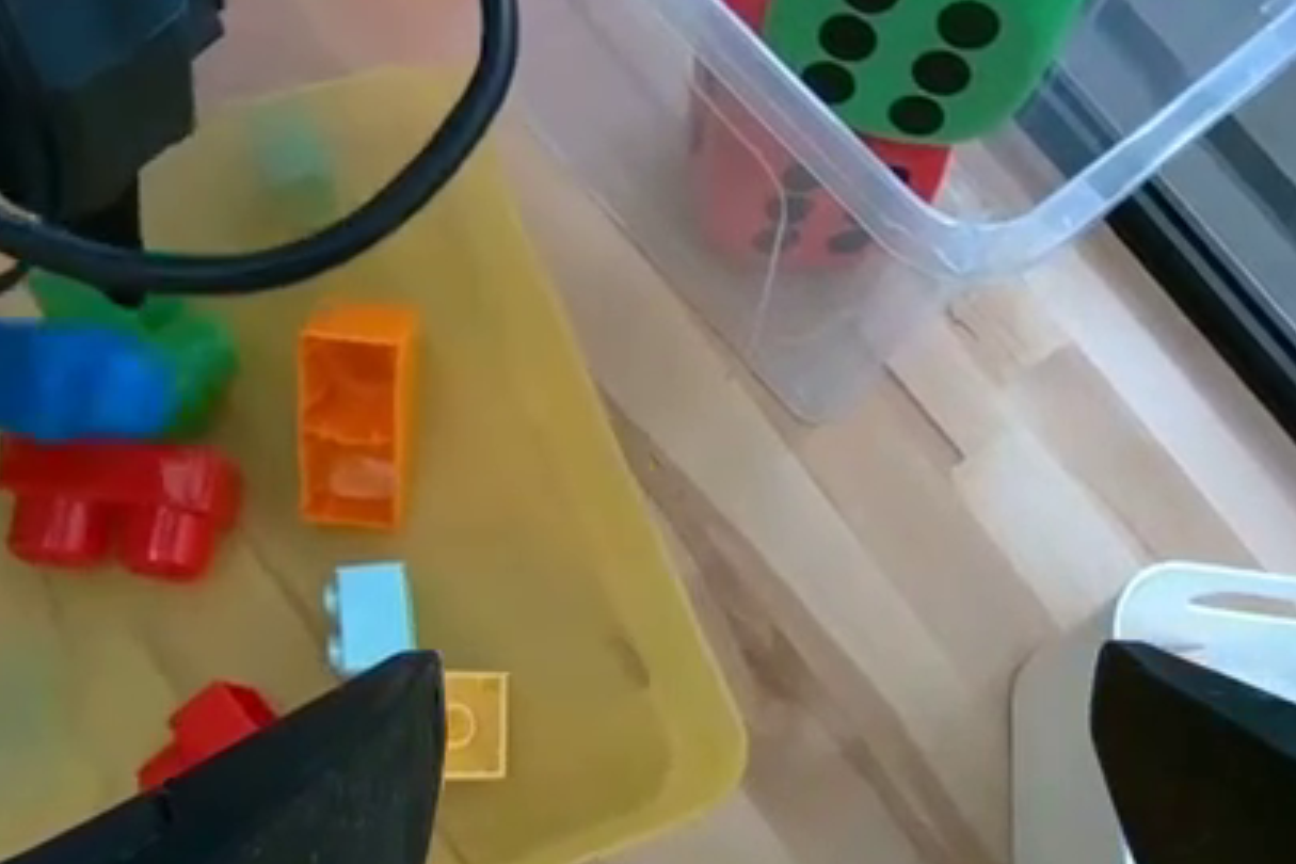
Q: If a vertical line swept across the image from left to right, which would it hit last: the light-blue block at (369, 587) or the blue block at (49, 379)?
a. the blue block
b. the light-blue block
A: b. the light-blue block
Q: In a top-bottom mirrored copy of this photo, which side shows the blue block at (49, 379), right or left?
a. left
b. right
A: a. left
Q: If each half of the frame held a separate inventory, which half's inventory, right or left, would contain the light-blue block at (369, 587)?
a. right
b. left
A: b. left
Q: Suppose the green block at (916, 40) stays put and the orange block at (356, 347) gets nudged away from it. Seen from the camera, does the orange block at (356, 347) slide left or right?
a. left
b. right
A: a. left
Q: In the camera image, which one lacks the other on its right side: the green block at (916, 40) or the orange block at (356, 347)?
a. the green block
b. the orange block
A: a. the green block
